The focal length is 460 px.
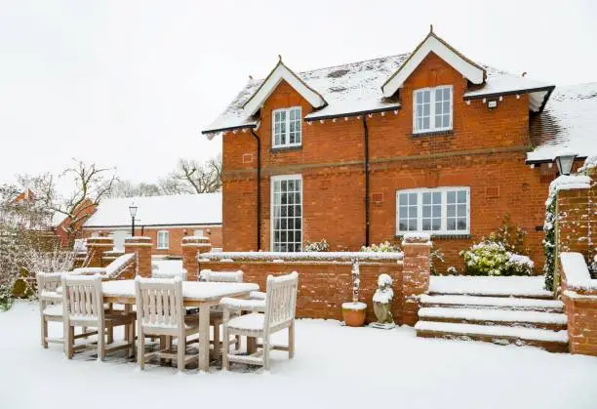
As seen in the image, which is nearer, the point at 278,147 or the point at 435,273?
the point at 435,273

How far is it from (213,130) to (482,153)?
8.27m

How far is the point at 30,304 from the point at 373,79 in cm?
1212

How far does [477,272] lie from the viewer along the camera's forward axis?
11.3 m

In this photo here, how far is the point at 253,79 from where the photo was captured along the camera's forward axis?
18688mm

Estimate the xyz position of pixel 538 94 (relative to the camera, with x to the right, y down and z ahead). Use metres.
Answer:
(6.11, -2.80, 11.70)

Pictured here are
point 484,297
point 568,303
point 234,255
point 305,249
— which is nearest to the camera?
point 568,303

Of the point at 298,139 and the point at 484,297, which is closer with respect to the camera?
the point at 484,297

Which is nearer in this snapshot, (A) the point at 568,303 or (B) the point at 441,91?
(A) the point at 568,303

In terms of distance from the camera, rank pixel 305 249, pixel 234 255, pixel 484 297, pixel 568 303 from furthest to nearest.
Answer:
1. pixel 305 249
2. pixel 234 255
3. pixel 484 297
4. pixel 568 303

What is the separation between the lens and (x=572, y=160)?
27.3ft

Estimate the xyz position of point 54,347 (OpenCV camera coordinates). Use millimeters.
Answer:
(-3971, 2314, 7484)

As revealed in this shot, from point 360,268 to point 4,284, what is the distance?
9.95m

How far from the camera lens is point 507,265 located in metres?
11.0

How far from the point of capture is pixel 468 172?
12039 millimetres

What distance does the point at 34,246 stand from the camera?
43.8 ft

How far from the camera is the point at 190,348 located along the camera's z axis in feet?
23.1

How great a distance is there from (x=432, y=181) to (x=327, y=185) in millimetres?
3051

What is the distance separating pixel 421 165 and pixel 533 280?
4.05m

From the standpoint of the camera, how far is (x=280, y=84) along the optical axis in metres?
14.6

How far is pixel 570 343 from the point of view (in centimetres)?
696

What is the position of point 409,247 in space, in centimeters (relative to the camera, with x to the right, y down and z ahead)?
(217, 84, 905)

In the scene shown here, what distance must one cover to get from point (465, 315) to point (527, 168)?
5150mm
